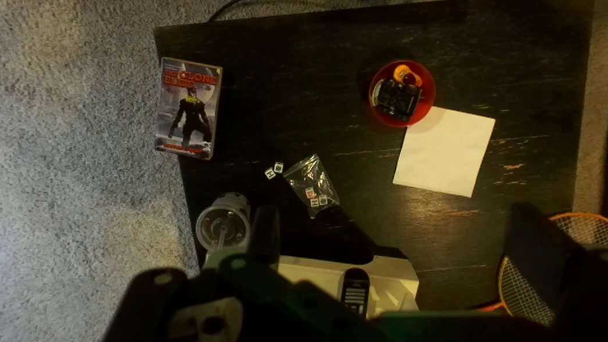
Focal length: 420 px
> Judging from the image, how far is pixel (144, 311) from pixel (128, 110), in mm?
They're about 1248 millimetres apart.
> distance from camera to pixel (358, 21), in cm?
Roughly 76.4 centimetres.
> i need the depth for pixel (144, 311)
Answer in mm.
It's 97 millimetres away.
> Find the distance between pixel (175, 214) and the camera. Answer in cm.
Maybe 132.9 centimetres.
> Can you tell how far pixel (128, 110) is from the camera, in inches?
48.6 inches, roughly.
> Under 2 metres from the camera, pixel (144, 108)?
Yes
